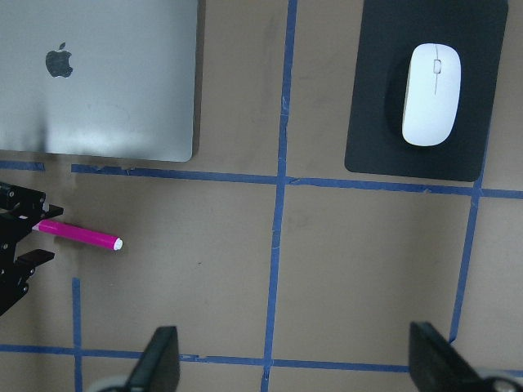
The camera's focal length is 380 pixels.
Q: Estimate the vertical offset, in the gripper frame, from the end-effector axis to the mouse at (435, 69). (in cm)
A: 16.7 centimeters up
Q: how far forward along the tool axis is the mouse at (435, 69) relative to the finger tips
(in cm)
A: 27.6 centimeters
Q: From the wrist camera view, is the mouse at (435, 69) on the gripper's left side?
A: no
